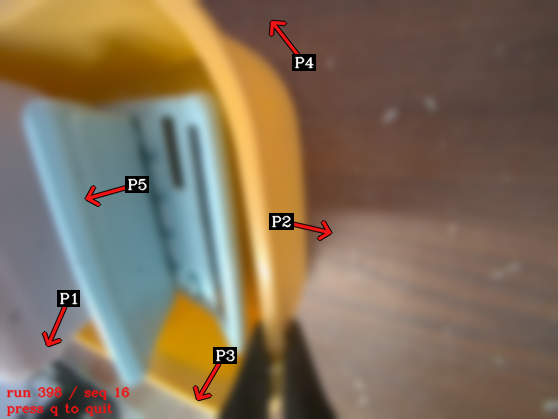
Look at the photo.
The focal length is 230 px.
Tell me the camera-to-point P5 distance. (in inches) 3 in
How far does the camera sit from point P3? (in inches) 4 in
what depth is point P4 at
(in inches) 4 in
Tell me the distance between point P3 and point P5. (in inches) 4 in
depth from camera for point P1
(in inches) 4 in
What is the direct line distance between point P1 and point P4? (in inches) 6 in
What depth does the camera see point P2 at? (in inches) 5 in
